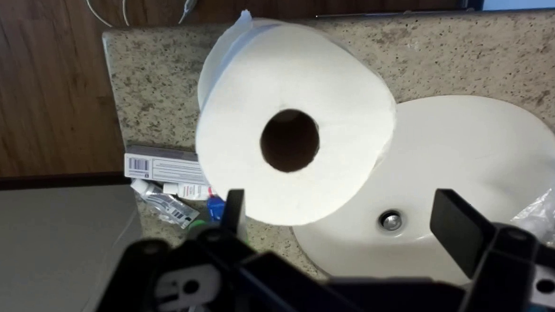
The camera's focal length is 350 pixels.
Of the spot at pixel <314, 218> and the spot at pixel <95, 72>, is the latter farther from the camera? Reply YES or NO. YES
Report the depth value at the speckled beige desk at <463, 53>. Tell me briefly. Close to 0.436 meters.
Is it the case that the spot at pixel <154, 80> is closer to the camera than the spot at pixel <108, 130>? Reply YES or NO. YES
Do you think the spot at pixel <61, 298> or the spot at pixel <285, 300> is closer to the camera? Tell me briefly. the spot at pixel <285, 300>
Under 0.26 meters from the camera, the spot at pixel <210, 32>? Reply YES or NO. NO
I'm wondering how far the speckled beige desk at <463, 53> is from the spot at pixel <61, 298>. Tell me briefly. Roughly 0.875 meters in a straight line.
